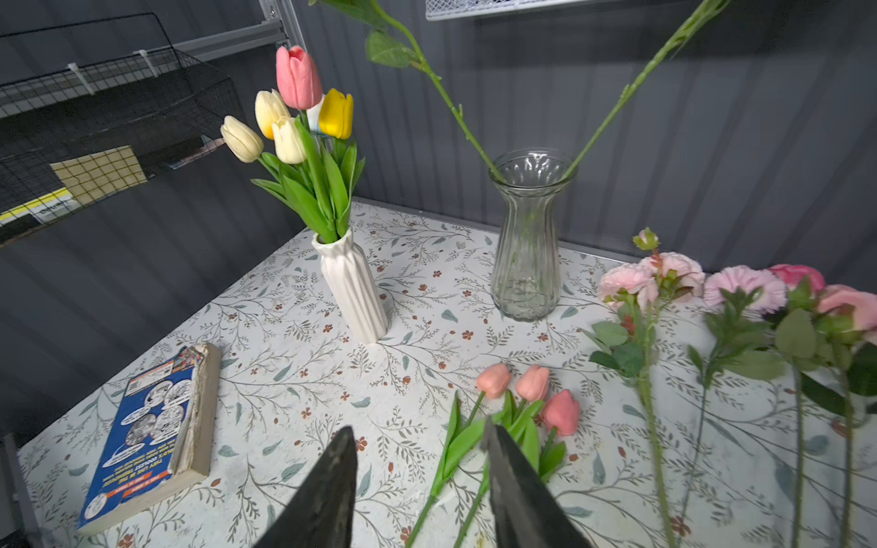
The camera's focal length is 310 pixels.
width of the white vase (m) ... 0.056
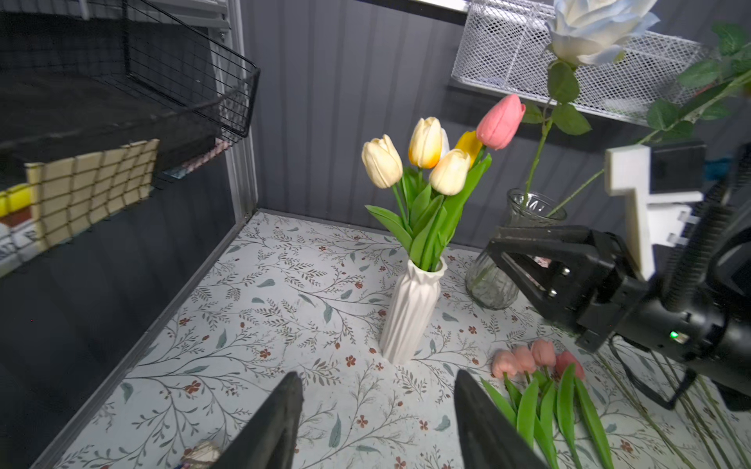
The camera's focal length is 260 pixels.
width of the salmon-pink tulip at pixel (499, 124) (m) ... 0.030
